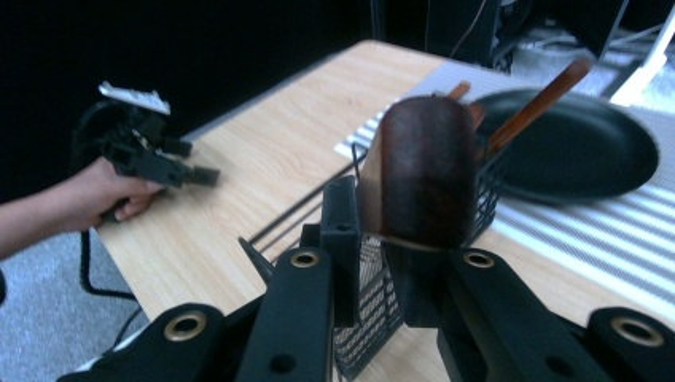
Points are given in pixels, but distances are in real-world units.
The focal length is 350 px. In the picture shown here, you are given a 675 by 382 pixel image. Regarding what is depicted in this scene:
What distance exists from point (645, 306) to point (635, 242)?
2.65 inches

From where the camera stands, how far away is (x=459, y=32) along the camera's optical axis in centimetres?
167.6

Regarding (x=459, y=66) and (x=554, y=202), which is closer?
(x=554, y=202)

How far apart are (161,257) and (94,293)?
0.226 meters

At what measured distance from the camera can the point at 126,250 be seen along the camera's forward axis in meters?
0.408

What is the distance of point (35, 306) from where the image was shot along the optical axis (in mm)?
1102

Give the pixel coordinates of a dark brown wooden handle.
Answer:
(422, 171)

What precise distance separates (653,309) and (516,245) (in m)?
0.109

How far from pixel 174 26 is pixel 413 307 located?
1.043 m

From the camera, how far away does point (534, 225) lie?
1.161 ft

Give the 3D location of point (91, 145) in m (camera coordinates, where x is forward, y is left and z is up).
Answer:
(0.412, 0.294, 0.054)

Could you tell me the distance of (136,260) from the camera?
0.396m

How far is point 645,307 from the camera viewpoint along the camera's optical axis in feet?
0.927

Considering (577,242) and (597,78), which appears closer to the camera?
(577,242)

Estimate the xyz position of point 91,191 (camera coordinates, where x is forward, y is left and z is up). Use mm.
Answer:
(399, 285, -1)

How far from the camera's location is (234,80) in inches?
44.27

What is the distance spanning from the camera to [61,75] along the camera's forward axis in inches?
29.01

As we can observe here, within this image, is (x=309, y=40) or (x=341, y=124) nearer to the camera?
(x=341, y=124)
